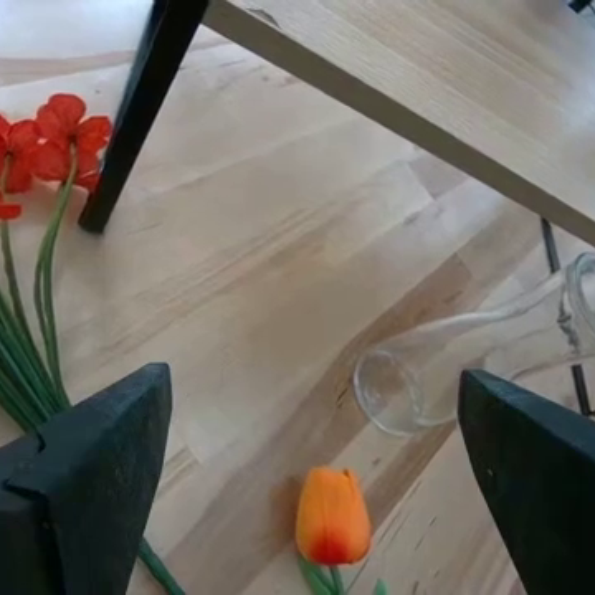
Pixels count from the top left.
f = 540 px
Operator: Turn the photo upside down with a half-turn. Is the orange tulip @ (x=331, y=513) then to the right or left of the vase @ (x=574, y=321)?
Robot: right
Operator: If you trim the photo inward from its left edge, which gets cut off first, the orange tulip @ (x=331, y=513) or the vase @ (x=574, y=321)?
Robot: the orange tulip
